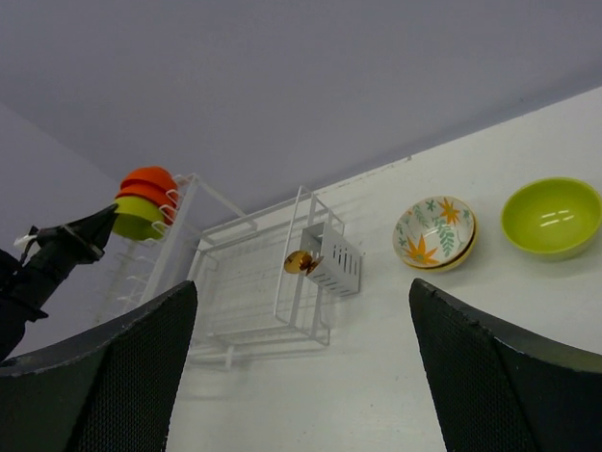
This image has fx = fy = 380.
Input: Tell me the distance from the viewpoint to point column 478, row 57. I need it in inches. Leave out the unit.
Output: 24
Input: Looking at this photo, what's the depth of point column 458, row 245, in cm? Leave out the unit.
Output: 56
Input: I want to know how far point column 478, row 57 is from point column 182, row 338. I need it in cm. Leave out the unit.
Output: 65
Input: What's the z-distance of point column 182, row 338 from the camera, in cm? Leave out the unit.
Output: 13
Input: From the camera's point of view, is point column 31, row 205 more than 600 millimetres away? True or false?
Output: true
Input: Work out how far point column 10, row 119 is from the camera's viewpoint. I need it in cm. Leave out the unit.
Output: 85
